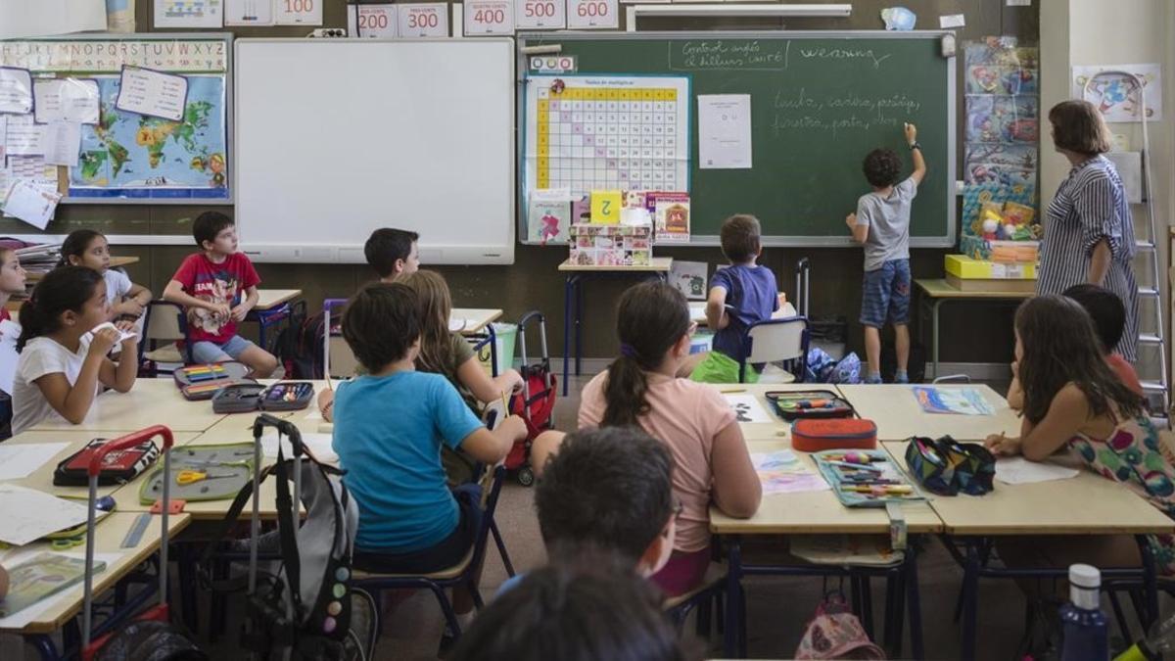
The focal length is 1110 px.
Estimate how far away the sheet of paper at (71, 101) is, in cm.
663.3
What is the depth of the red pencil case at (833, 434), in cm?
276.6
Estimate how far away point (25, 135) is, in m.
6.652
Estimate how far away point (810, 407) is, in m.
3.146
